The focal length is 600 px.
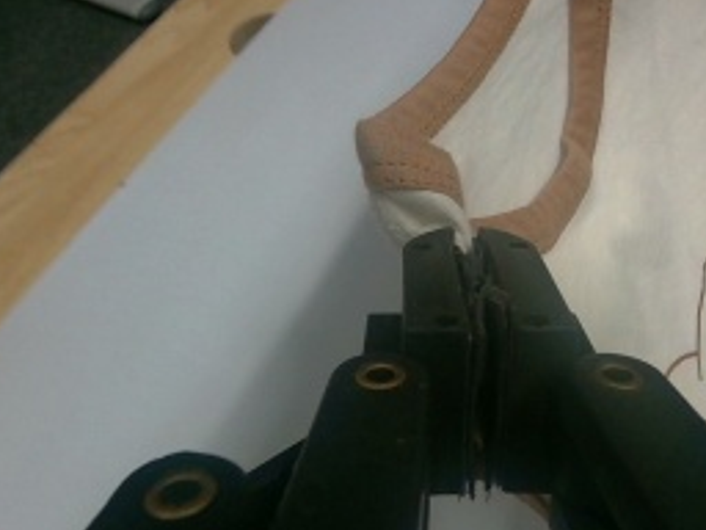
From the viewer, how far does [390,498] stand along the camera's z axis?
0.06 meters

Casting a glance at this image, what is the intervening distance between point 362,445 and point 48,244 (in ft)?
1.10

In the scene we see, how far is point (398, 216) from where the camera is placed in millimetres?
124

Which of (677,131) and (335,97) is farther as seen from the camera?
(335,97)

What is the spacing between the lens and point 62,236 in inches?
13.88

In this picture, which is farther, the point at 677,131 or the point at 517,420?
the point at 677,131

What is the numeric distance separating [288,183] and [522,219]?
18.6cm

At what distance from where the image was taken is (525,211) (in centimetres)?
15.2

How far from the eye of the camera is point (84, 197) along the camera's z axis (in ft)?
1.20

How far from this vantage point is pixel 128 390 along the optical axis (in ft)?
0.89

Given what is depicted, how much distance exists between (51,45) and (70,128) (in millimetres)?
1297

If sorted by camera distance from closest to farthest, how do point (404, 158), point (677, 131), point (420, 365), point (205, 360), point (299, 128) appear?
point (420, 365) < point (404, 158) < point (677, 131) < point (205, 360) < point (299, 128)

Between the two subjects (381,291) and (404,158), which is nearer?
(404,158)

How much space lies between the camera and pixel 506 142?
6.19 inches

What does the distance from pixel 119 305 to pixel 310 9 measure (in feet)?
0.74

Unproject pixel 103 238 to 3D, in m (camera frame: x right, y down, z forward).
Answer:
(-0.126, -0.013, 0.317)

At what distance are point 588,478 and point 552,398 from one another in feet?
0.05

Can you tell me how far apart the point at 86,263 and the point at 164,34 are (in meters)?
0.21

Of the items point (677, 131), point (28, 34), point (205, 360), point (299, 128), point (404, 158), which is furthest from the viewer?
point (28, 34)

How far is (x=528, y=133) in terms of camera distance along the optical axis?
160mm

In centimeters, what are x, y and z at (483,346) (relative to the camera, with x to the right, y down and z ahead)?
(1.9, 1.2, 8.6)

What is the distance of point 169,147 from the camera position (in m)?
0.34

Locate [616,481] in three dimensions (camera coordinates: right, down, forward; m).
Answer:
(0.027, 0.022, 0.058)
